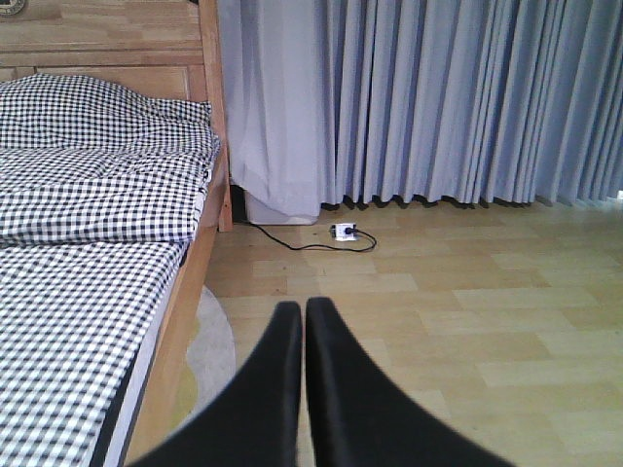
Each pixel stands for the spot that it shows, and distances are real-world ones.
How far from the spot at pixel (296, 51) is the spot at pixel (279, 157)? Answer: ~0.44m
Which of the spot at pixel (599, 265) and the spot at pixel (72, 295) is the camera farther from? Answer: The spot at pixel (599, 265)
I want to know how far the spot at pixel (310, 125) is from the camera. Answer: ~2.10m
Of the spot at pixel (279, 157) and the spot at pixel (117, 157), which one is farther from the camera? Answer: The spot at pixel (279, 157)
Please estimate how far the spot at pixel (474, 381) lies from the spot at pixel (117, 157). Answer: ~1.22m
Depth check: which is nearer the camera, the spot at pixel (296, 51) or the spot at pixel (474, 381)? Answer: The spot at pixel (474, 381)
